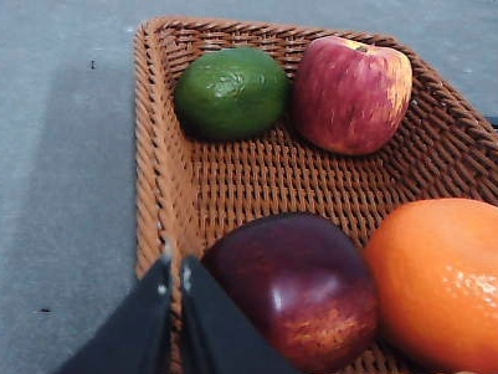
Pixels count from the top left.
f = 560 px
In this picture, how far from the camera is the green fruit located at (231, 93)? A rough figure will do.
33 centimeters

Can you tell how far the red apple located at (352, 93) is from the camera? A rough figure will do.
33 centimeters

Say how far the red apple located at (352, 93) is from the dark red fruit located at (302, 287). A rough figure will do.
17 centimeters

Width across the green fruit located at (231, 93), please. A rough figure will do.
7 centimeters

